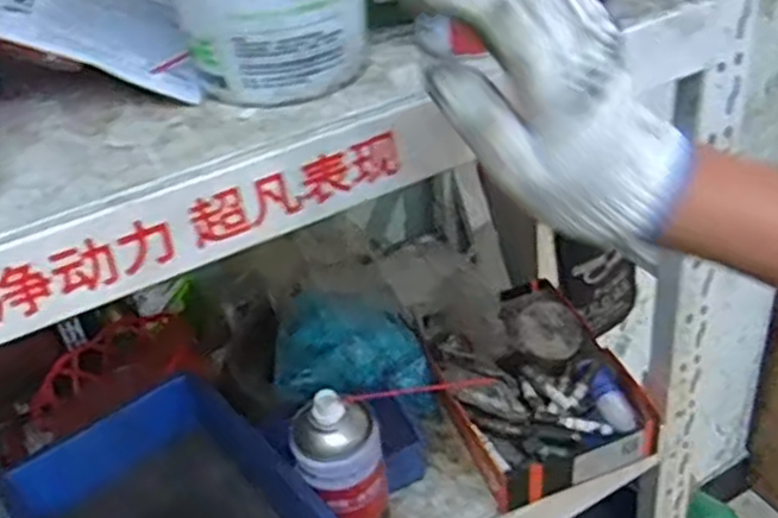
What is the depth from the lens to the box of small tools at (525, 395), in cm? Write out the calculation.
Edge pixels: (503, 292), (603, 475)
Actual size across the view: about 20.1 cm
Apparent size = sqrt((603 - 503)^2 + (475 - 292)^2) = 209 px
Focal length: about 850 px
Depth = focal length * actual size / apparent size = 850 * 20.1 / 209 = 81.7 cm
